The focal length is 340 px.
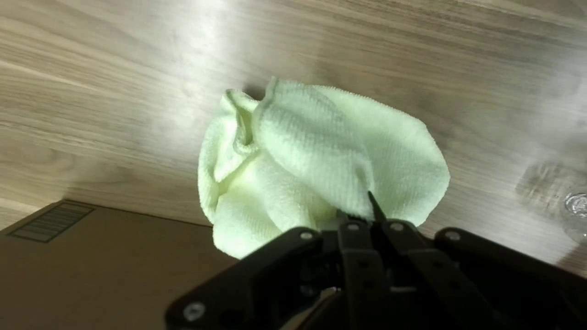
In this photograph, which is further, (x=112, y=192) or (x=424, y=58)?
(x=112, y=192)

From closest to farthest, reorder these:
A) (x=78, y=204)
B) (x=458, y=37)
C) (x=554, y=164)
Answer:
(x=458, y=37) → (x=554, y=164) → (x=78, y=204)

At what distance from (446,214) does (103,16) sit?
412 millimetres

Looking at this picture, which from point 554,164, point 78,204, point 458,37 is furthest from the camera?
point 78,204

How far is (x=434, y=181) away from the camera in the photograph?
17.7 cm

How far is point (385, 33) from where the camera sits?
1.050 ft

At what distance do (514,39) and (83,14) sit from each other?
0.416m

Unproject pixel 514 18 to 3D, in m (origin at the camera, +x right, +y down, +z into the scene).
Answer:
(0.203, -0.137, 0.310)

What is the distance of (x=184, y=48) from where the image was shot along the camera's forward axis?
0.336 metres

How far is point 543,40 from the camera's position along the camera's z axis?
0.314 meters

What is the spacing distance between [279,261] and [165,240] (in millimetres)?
288

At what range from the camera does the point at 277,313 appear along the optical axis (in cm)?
10.7

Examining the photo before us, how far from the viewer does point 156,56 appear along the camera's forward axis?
13.39 inches

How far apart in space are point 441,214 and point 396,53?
18.2cm

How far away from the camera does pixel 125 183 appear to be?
0.386 m

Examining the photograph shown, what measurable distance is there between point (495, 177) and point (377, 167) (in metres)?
0.246

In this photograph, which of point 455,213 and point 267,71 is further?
point 455,213

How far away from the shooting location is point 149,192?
1.272ft

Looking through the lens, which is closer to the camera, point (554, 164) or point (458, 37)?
point (458, 37)

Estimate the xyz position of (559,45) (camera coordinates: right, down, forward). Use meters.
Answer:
(0.248, -0.114, 0.315)

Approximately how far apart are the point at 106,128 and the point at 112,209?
9.6 centimetres

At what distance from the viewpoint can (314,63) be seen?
13.10 inches

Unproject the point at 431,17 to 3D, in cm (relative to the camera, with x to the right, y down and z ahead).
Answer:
(12.7, -13.9, 31.4)
